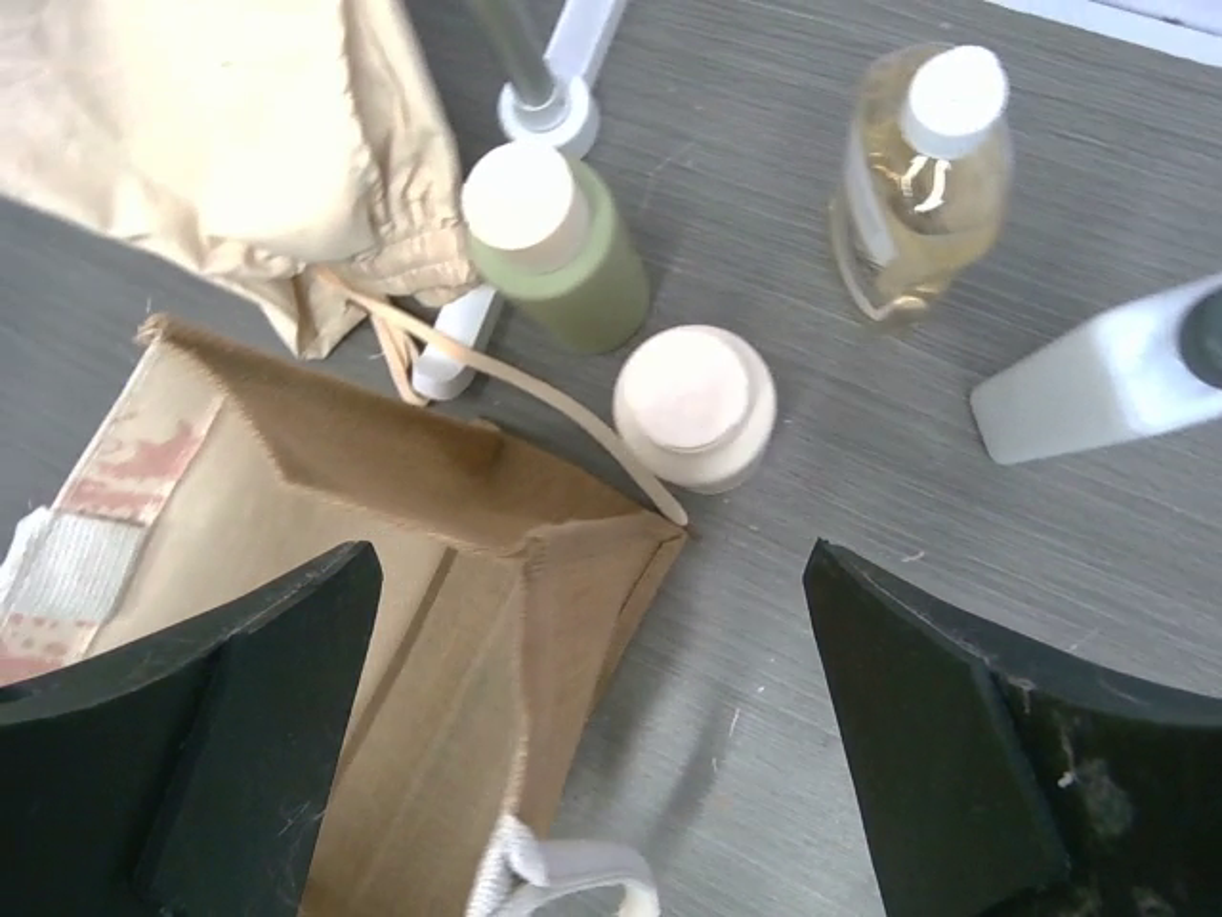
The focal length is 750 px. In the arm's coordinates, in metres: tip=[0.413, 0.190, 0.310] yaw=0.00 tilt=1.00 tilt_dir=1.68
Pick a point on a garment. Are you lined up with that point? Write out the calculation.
Garment: pixel (256, 142)
Going straight down, the gripper lands at: (686, 557)
Error right in the image ≈ -0.205 m
Error up in the image ≈ 0.208 m
Image right, in the arm's axes = (cos(yaw), sin(yaw)) = (cos(0.00), sin(0.00)) = (1.000, 0.000)
Image up, in the arm's axes = (-sin(yaw), cos(yaw)) = (0.000, 1.000)
Move = error right * image right + error up * image up = -0.205 * (1.000, 0.000) + 0.208 * (0.000, 1.000) = (-0.205, 0.208) m
Goal = tip + move = (0.413, 0.190) + (-0.205, 0.208) = (0.208, 0.398) m
Distance to move = sqrt((-0.205)^2 + 0.208^2) = 0.292 m
Lined up (within 0.02 m)? 0.292 >= 0.02, so no
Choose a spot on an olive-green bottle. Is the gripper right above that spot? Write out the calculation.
Olive-green bottle: pixel (548, 234)
Going straight down, the gripper lands at: (686, 557)
Error right in the image ≈ -0.043 m
Error up in the image ≈ 0.128 m
Image right, in the arm's axes = (cos(yaw), sin(yaw)) = (cos(0.00), sin(0.00)) = (1.000, 0.000)
Image up, in the arm's axes = (-sin(yaw), cos(yaw)) = (0.000, 1.000)
Move = error right * image right + error up * image up = -0.043 * (1.000, 0.000) + 0.128 * (0.000, 1.000) = (-0.043, 0.128) m
Goal = tip + move = (0.413, 0.190) + (-0.043, 0.128) = (0.370, 0.318) m
Distance to move = sqrt((-0.043)^2 + 0.128^2) = 0.135 m
Lined up (within 0.02 m)? 0.135 >= 0.02, so no
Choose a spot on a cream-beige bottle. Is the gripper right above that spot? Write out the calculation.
Cream-beige bottle: pixel (919, 209)
Going straight down, the gripper lands at: (686, 557)
Error right in the image ≈ 0.100 m
Error up in the image ≈ 0.131 m
Image right, in the arm's axes = (cos(yaw), sin(yaw)) = (cos(0.00), sin(0.00)) = (1.000, 0.000)
Image up, in the arm's axes = (-sin(yaw), cos(yaw)) = (0.000, 1.000)
Move = error right * image right + error up * image up = 0.100 * (1.000, 0.000) + 0.131 * (0.000, 1.000) = (0.100, 0.131) m
Goal = tip + move = (0.413, 0.190) + (0.100, 0.131) = (0.513, 0.321) m
Distance to move = sqrt(0.100^2 + 0.131^2) = 0.165 m
Lined up (within 0.02 m)? 0.165 >= 0.02, so no
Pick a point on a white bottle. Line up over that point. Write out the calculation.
White bottle: pixel (1135, 373)
Going straight down, the gripper lands at: (686, 557)
Error right in the image ≈ 0.163 m
Error up in the image ≈ 0.061 m
Image right, in the arm's axes = (cos(yaw), sin(yaw)) = (cos(0.00), sin(0.00)) = (1.000, 0.000)
Image up, in the arm's axes = (-sin(yaw), cos(yaw)) = (0.000, 1.000)
Move = error right * image right + error up * image up = 0.163 * (1.000, 0.000) + 0.061 * (0.000, 1.000) = (0.163, 0.061) m
Goal = tip + move = (0.413, 0.190) + (0.163, 0.061) = (0.576, 0.251) m
Distance to move = sqrt(0.163^2 + 0.061^2) = 0.174 m
Lined up already (within 0.02 m)? 0.174 >= 0.02, so no
